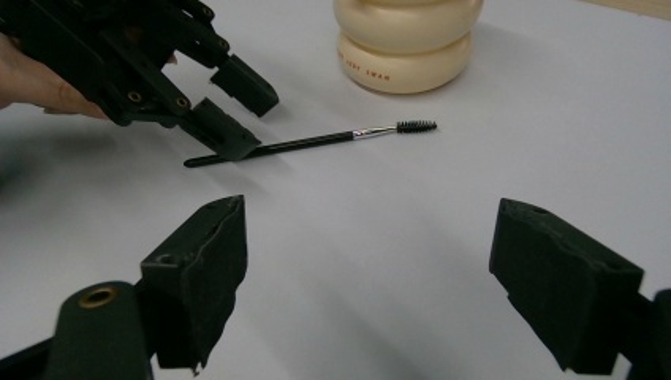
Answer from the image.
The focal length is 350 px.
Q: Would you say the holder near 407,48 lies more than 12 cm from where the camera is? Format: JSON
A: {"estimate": true}
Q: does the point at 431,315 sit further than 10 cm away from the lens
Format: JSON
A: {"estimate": true}
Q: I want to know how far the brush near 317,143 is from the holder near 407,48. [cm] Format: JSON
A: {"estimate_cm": 8.5}
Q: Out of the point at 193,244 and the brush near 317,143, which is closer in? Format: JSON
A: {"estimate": "point at 193,244"}
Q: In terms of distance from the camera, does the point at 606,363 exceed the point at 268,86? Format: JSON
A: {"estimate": false}
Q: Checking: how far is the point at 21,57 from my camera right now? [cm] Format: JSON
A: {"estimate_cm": 18.1}
